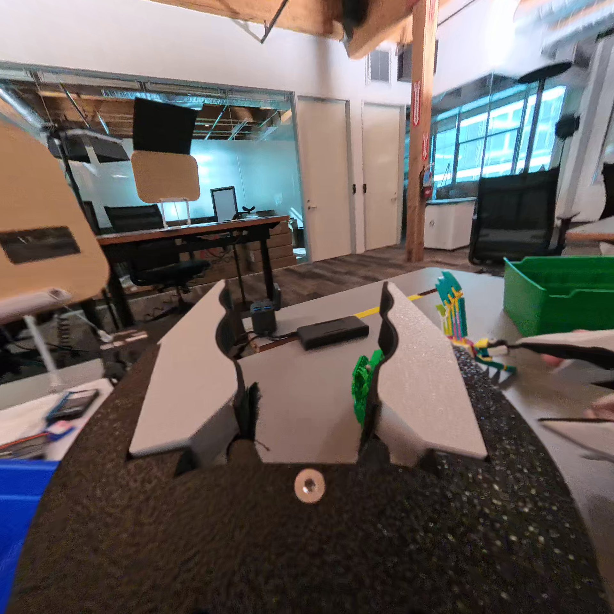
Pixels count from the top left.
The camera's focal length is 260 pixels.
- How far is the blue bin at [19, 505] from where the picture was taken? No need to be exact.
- The camera is separated from the blue bin at [19, 505] by 0.17 meters.
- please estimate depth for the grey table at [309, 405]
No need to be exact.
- The camera sees the grey table at [309, 405] at a depth of 0.33 meters.
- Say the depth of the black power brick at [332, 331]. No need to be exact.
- The distance from the camera to the black power brick at [332, 331] comes out to 0.47 meters.
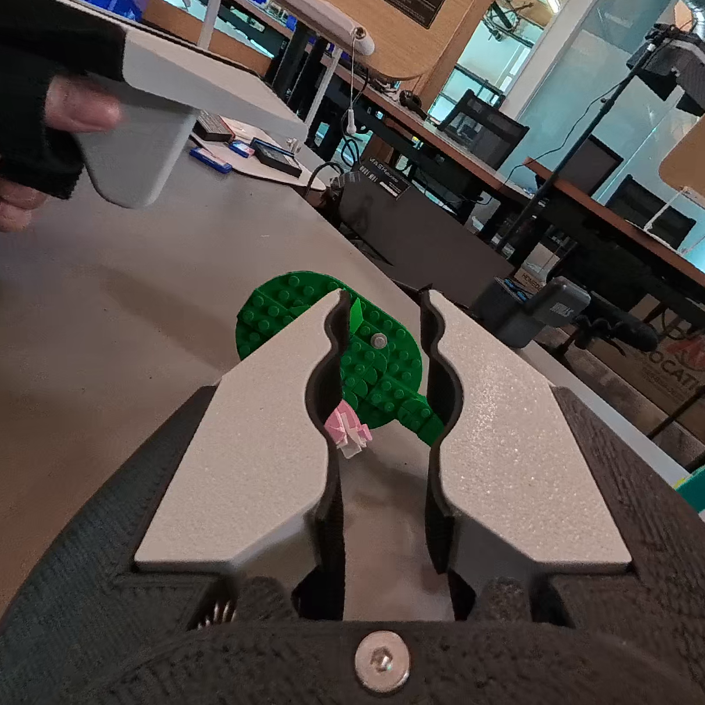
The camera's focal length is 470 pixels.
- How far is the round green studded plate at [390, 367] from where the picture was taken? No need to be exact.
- The camera is separated from the round green studded plate at [390, 367] by 0.23 meters.
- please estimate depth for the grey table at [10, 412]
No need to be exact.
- The camera sees the grey table at [10, 412] at a depth of 0.17 meters.
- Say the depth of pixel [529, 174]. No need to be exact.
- The distance from the camera to pixel [529, 174] comes out to 3.32 meters.
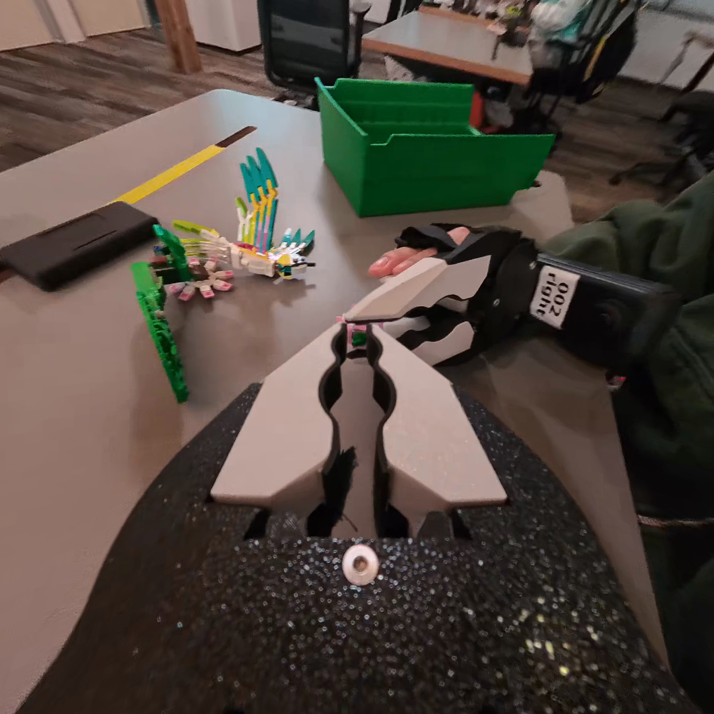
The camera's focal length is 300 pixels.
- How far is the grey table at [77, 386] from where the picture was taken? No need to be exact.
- The camera is separated from the grey table at [77, 386] by 0.23 meters.
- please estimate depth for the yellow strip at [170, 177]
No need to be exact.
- The camera sees the yellow strip at [170, 177] at a depth of 0.43 meters.
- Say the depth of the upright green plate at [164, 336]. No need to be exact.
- The distance from the camera to the upright green plate at [164, 336] comes out to 0.20 meters.
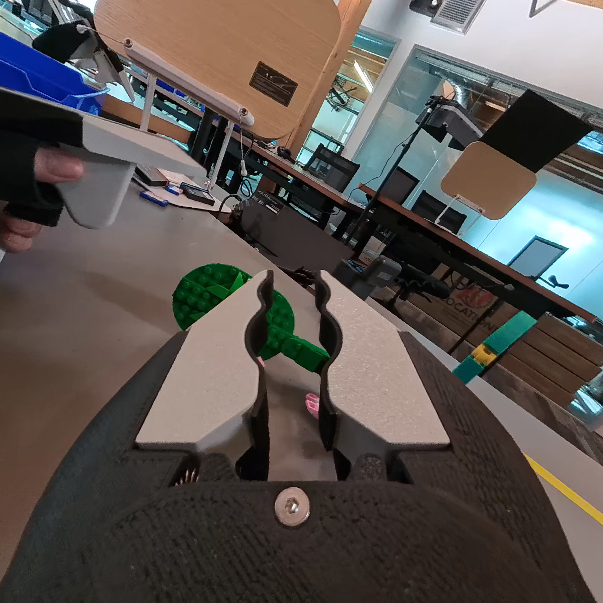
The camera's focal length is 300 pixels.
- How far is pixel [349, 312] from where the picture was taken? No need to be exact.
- The camera is separated from pixel [349, 312] by 0.10 meters.
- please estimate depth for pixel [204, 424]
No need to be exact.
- The camera sees pixel [204, 424] at a depth of 0.07 meters.
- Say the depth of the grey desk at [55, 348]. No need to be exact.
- The distance from the camera to the grey desk at [55, 348] comes out to 0.17 meters.
